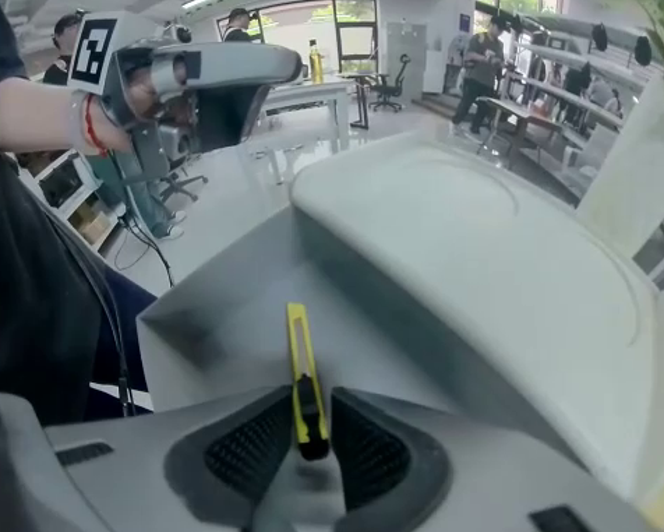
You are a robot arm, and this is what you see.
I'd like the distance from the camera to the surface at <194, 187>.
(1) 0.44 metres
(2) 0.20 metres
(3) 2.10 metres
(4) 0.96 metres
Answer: 3
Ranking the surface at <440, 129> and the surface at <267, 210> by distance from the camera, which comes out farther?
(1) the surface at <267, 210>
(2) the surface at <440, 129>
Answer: 2
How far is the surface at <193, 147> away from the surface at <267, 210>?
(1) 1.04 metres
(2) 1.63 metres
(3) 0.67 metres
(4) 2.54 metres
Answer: 2
